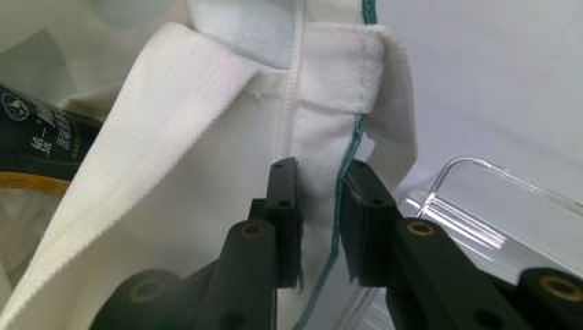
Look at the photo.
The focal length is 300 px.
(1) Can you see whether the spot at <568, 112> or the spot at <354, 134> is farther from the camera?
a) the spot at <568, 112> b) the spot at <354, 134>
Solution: a
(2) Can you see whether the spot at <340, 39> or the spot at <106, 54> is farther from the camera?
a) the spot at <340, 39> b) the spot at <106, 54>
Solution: b
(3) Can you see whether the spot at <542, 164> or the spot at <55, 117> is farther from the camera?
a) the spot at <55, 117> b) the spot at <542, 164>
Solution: b
